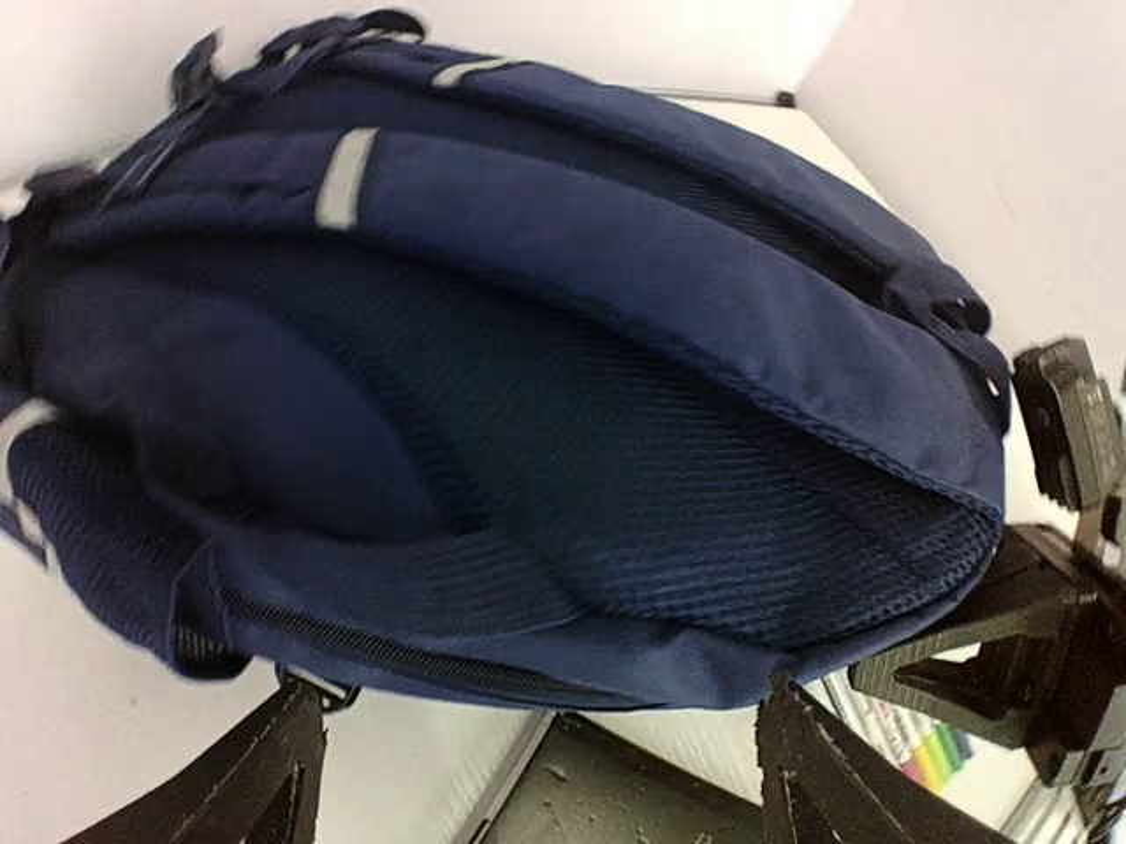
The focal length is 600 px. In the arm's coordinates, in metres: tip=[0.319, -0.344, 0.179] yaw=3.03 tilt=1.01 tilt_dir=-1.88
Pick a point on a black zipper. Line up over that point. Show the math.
Black zipper: at (454, 672)
Going straight down, the gripper lands at: (430, 721)
Gap right in the image: about -0.007 m, ignoring height (the point only appears right of the landing spot because of the viewpoint)
Gap up in the image: about 0.012 m
Image right, in the arm's axes = (cos(yaw), sin(yaw)) = (cos(3.03), sin(3.03)) = (-0.994, 0.111)
Image up, in the arm's axes = (-sin(yaw), cos(yaw)) = (-0.111, -0.994)
Move = gap right * image right + gap up * image up = -0.007 * (-0.994, 0.111) + 0.012 * (-0.111, -0.994) = (0.006, -0.013) m
Goal = tip + move = (0.319, -0.344) + (0.006, -0.013) = (0.325, -0.357) m
Distance to move = sqrt(0.006^2 + (-0.013)^2) = 0.014 m
Lined up already (within 0.02 m)? 0.014 < 0.02, so yes
